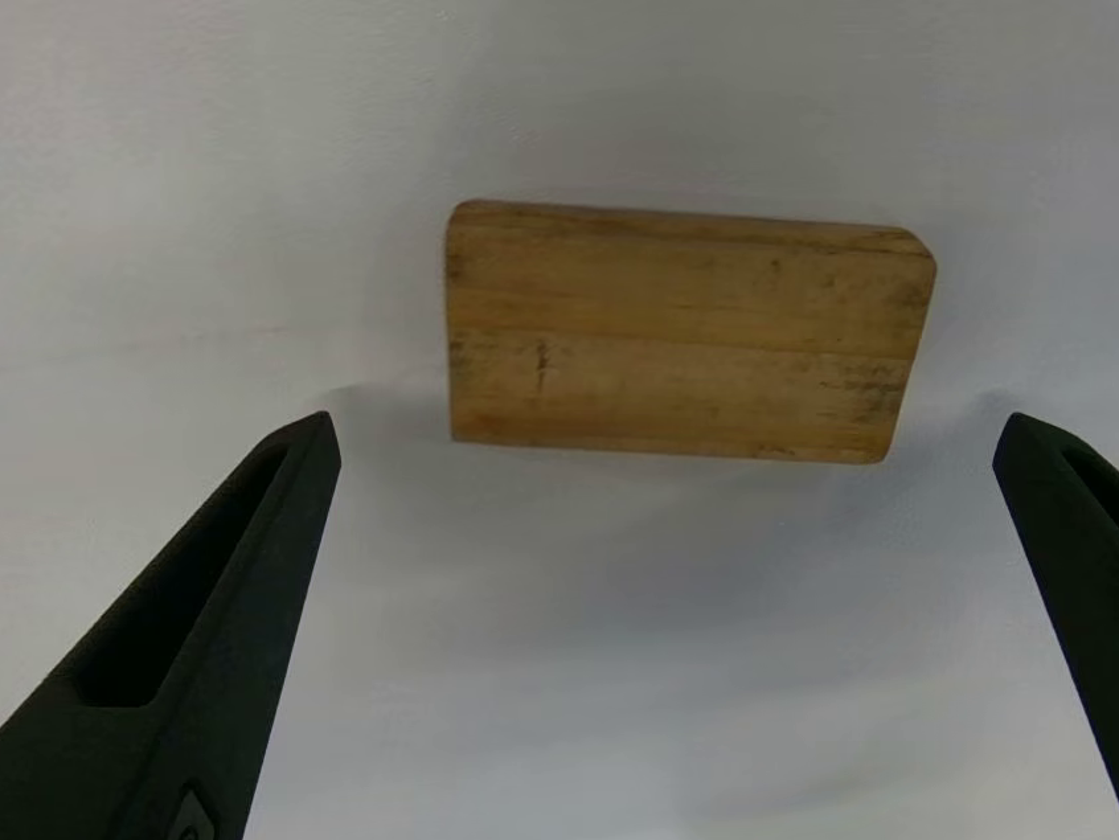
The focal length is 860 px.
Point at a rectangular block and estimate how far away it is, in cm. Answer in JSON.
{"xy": [683, 330], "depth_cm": 11.2}
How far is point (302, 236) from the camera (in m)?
0.13
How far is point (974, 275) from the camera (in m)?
0.13
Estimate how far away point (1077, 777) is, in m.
0.18
